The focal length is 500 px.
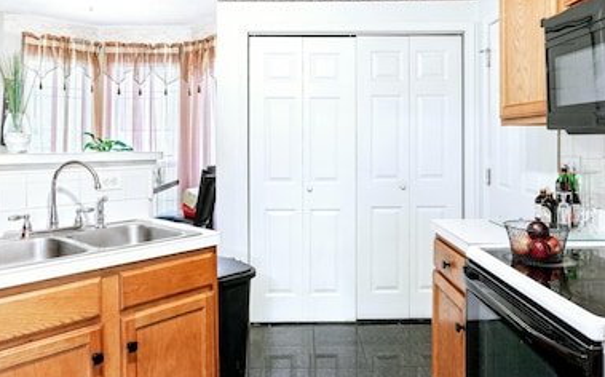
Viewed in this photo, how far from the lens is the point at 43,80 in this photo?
4.54 m

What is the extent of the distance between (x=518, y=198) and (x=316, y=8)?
1.74 m

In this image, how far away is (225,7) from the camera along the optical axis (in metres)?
3.27

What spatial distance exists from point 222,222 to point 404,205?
1253mm

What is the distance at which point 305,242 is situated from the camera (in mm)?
3522

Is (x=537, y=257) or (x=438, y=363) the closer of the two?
(x=537, y=257)

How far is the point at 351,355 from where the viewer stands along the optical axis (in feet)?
10.1

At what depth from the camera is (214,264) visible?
6.97ft

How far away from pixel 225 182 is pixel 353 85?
3.58ft

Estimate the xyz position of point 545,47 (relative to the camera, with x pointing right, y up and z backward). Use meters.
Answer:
(0.93, 0.54, -1.88)

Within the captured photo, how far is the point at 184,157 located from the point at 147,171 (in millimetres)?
2474

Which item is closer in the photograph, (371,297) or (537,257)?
(537,257)

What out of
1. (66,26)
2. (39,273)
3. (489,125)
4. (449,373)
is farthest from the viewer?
(66,26)

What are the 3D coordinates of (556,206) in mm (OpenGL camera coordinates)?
(1089, -74, -2177)

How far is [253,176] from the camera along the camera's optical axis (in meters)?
3.45

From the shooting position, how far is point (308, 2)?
328 centimetres

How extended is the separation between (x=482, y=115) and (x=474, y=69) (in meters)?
0.32

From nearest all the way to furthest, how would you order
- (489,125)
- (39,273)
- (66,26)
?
(39,273), (489,125), (66,26)

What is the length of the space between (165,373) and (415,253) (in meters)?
2.07

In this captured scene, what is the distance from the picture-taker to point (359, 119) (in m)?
3.42

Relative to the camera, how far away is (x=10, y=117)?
92.6 inches

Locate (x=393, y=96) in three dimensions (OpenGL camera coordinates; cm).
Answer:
(63, 64, -341)

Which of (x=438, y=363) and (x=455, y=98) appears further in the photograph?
(x=455, y=98)
